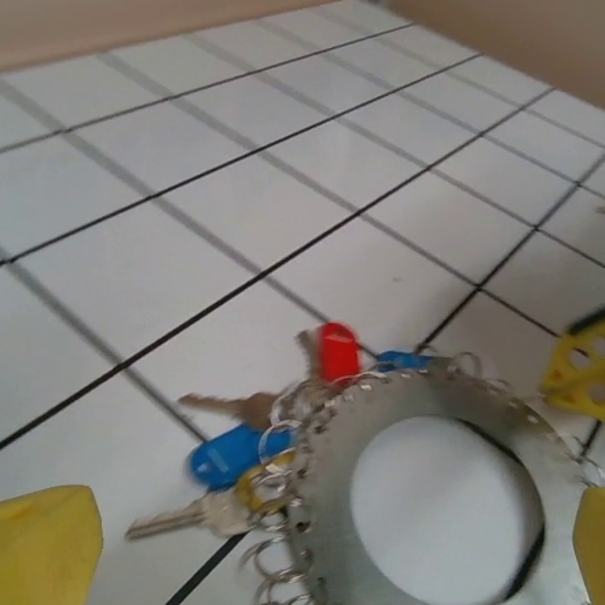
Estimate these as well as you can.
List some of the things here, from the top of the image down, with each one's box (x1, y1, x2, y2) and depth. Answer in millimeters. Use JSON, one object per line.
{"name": "red key tag", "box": [319, 322, 360, 382], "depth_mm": 289}
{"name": "metal key", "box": [296, 330, 322, 378], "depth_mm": 297}
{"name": "blue key tag", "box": [377, 351, 440, 373], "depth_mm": 298}
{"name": "metal ring", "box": [446, 352, 483, 378], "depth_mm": 304}
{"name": "metal ring", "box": [270, 382, 302, 428], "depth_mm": 262}
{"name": "metal key", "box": [177, 392, 279, 432], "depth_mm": 261}
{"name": "blue key tag", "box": [188, 425, 293, 491], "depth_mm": 237}
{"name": "metal ring", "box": [250, 472, 289, 494], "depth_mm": 237}
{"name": "metal key", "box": [125, 491, 253, 540], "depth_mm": 225}

